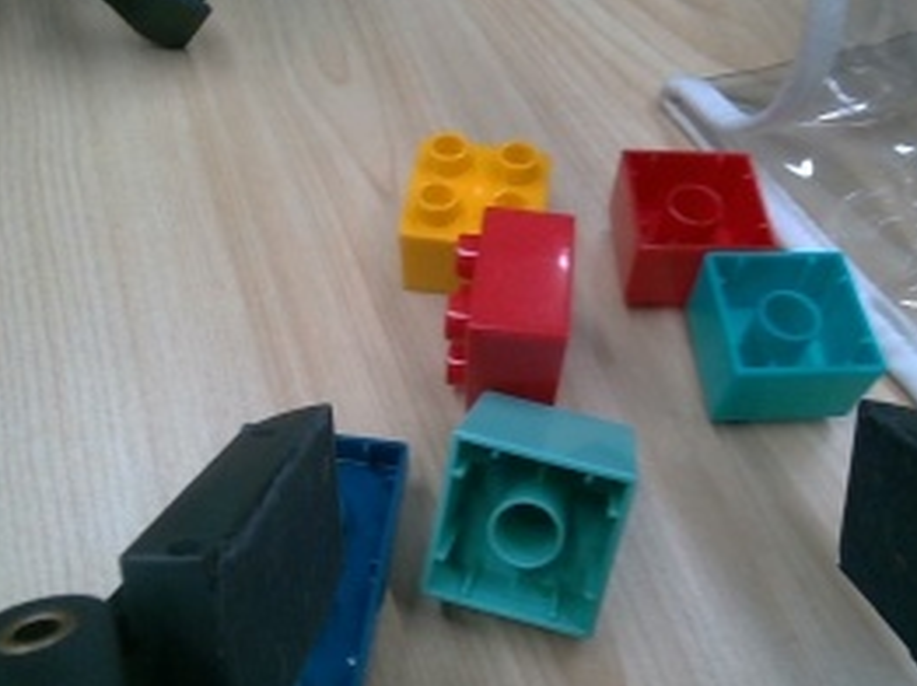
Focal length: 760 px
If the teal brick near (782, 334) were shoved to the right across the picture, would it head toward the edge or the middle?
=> the edge
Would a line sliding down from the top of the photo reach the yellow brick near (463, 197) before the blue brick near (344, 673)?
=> yes
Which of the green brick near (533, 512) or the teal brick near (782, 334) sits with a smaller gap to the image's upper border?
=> the teal brick
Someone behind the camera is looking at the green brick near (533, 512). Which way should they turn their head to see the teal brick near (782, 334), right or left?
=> right
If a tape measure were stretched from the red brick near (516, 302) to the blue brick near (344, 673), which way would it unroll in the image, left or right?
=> left
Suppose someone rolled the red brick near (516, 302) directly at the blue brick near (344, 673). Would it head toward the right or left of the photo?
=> left
